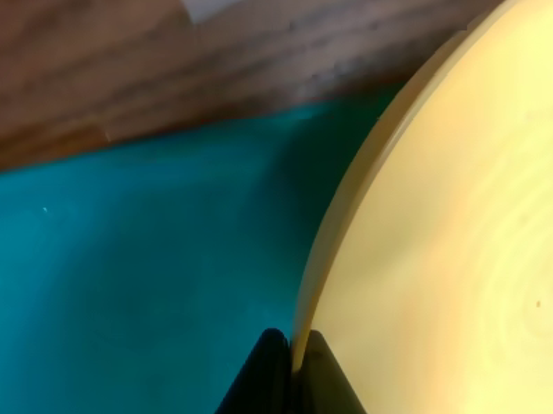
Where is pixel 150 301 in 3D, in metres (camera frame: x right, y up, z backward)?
(-0.049, -0.037, -0.178)

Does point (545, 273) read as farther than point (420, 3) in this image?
No

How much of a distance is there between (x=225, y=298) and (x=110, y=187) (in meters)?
0.061

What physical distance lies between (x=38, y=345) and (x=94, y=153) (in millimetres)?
80

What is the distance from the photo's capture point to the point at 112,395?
18.4cm

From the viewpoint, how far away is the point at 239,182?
171mm

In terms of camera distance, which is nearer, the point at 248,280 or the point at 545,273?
the point at 545,273

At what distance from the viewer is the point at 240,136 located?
168mm

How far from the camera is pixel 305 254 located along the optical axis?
17.7 cm

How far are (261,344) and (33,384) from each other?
0.140 meters

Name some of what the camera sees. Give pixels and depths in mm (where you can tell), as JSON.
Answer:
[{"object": "tray", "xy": [54, 303], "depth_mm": 177}, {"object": "plate", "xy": [539, 219]}]

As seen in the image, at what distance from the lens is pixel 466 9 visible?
0.162 metres

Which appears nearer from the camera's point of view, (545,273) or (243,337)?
(545,273)

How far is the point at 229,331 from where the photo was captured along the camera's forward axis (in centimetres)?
18.1

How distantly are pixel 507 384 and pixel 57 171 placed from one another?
166mm

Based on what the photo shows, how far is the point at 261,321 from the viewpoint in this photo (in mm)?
181

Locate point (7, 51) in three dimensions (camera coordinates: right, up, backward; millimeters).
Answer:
(-95, 55, -160)

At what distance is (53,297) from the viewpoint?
6.93 inches
